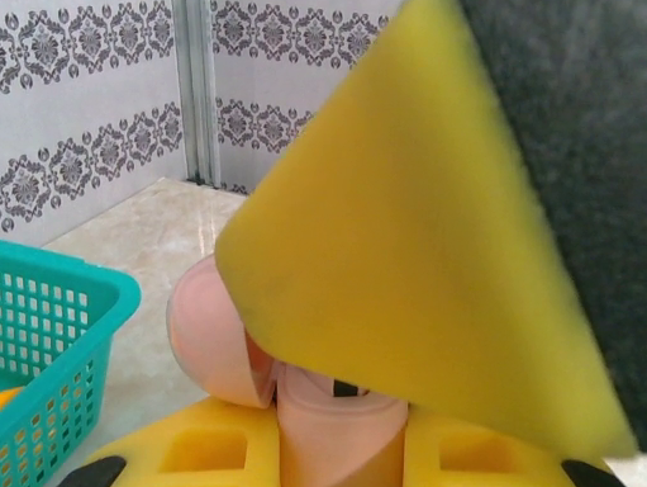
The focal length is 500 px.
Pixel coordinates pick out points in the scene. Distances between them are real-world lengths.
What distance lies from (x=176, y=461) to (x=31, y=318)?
0.349m

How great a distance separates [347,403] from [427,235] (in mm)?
42

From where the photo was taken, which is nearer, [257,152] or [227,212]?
[227,212]

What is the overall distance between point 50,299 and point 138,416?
0.104 meters

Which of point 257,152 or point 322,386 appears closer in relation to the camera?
point 322,386

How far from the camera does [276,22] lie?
64.2 cm

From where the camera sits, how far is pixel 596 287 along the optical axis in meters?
0.031

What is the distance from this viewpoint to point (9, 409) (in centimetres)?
24.0

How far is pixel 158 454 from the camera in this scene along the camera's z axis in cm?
6.5

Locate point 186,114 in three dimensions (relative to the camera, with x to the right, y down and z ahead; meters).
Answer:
(-0.201, -0.189, 0.731)

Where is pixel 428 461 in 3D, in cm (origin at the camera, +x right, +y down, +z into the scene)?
(1.3, 2.8, 6.4)

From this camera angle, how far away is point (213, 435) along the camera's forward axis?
2.81 inches

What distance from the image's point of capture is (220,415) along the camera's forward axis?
7.5 centimetres

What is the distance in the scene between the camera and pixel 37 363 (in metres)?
0.369

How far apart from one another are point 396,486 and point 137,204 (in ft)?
2.095

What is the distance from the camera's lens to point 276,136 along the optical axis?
72.2 centimetres

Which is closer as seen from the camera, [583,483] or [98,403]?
[583,483]
